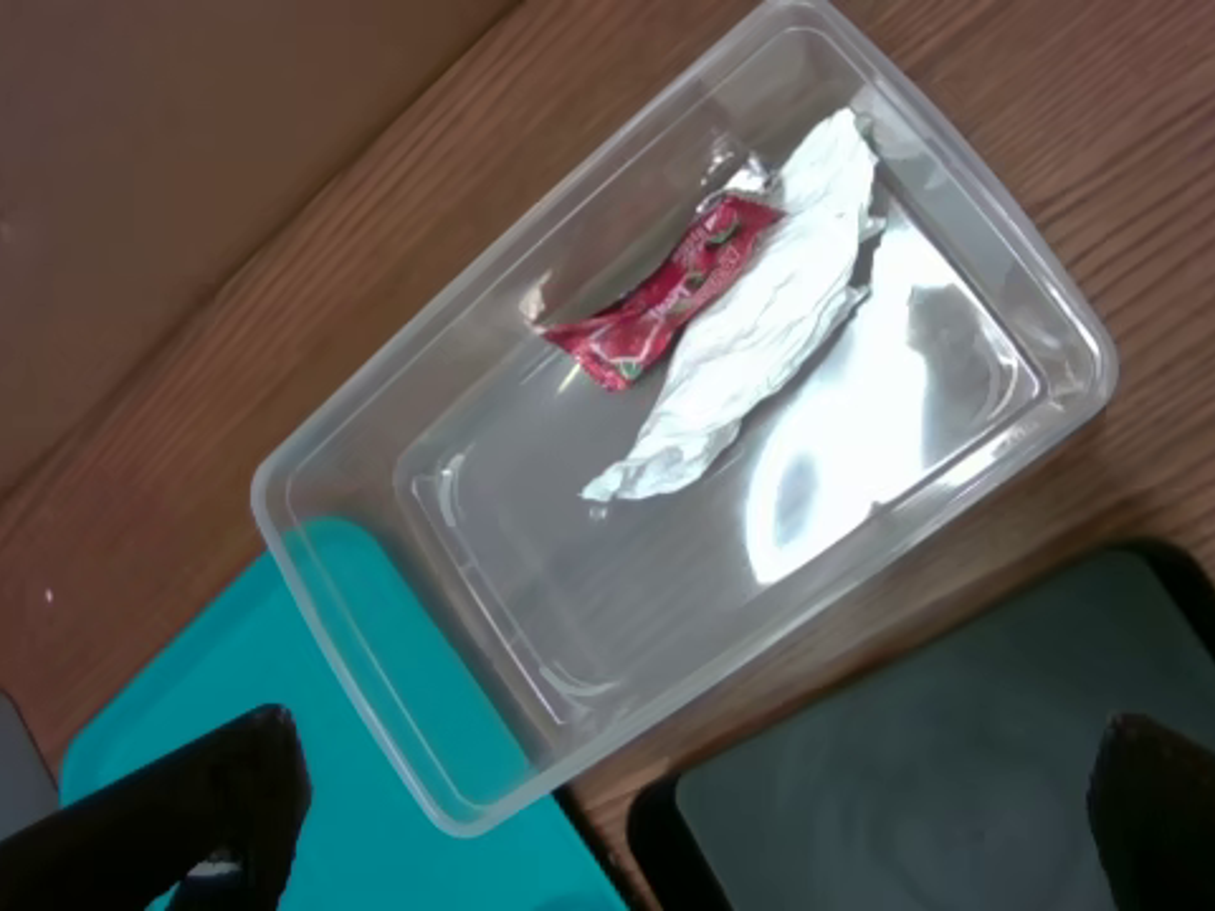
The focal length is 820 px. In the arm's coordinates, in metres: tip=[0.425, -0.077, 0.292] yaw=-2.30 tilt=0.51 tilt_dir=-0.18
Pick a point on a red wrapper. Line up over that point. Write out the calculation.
Red wrapper: pixel (618, 340)
Where the gripper would land: (878, 525)
Offset right in the picture ≈ -0.119 m
Offset up in the picture ≈ 0.087 m
Picture right, in the arm's axes = (cos(yaw), sin(yaw)) = (cos(-2.30), sin(-2.30)) = (-0.666, -0.746)
Picture up, in the arm's axes = (-sin(yaw), cos(yaw)) = (0.746, -0.666)
Move = offset right · picture right + offset up · picture up = -0.119 · (-0.666, -0.746) + 0.087 · (0.746, -0.666) = (0.144, 0.031) m
Goal = tip + move = (0.425, -0.077) + (0.144, 0.031) = (0.569, -0.046) m
Length of the move = √(0.144² + 0.031²) = 0.147 m
Lined up to begin with (within 0.02 m)? 0.147 ≥ 0.02, so no
